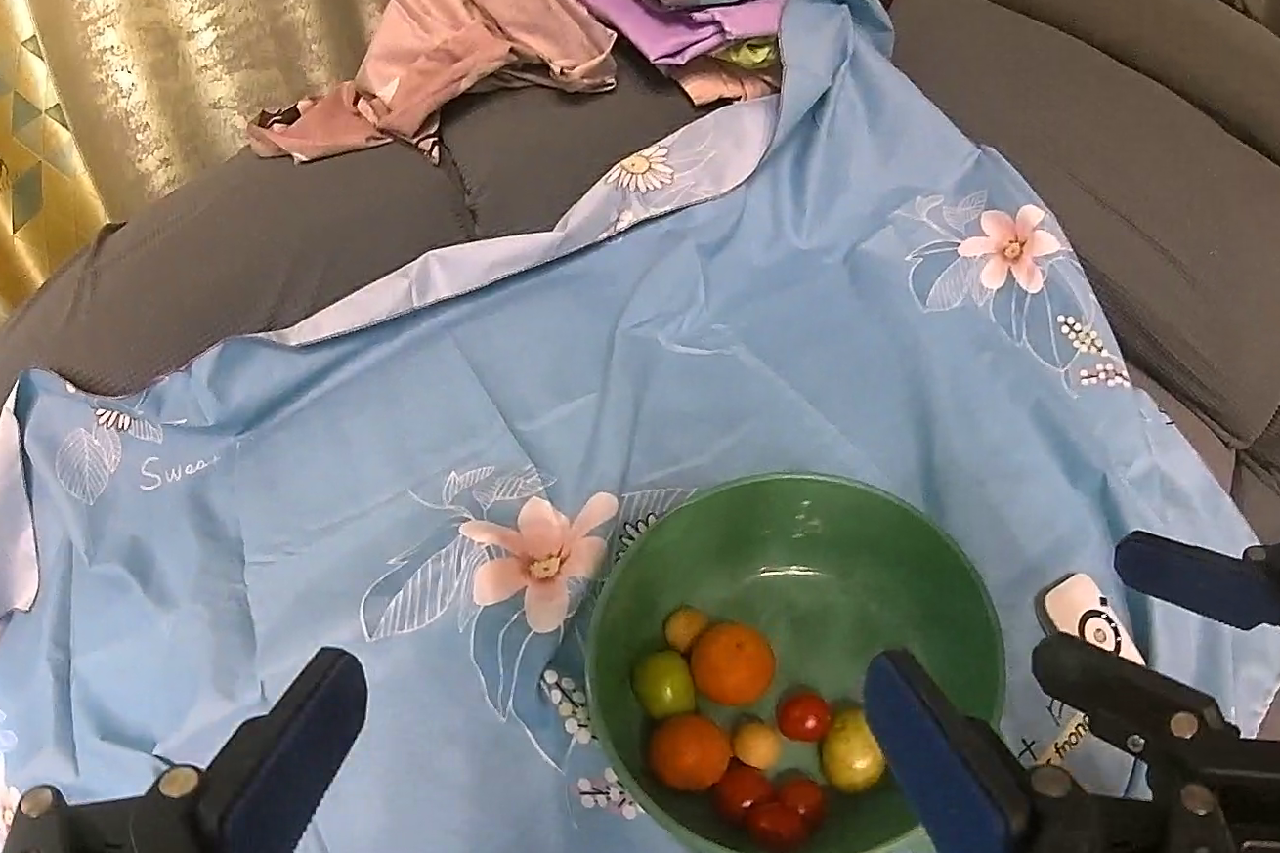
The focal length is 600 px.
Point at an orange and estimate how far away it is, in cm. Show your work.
Location: (731, 658)
Opposite edges: (690, 664), (775, 664)
Size in the image = 775 - 690 = 85 px
Physical size ~ 4.5 cm
Distance from the camera = focal length * physical size / size in the image = 600 * 4.5 / 85 = 31.8 cm
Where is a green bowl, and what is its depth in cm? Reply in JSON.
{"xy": [829, 566], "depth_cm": 34.6}
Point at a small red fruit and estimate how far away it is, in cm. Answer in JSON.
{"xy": [802, 715], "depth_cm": 29.2}
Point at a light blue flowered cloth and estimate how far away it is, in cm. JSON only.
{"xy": [416, 482], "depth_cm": 43.2}
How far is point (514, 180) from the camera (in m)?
0.53
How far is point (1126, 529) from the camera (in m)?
0.33
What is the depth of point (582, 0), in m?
0.50
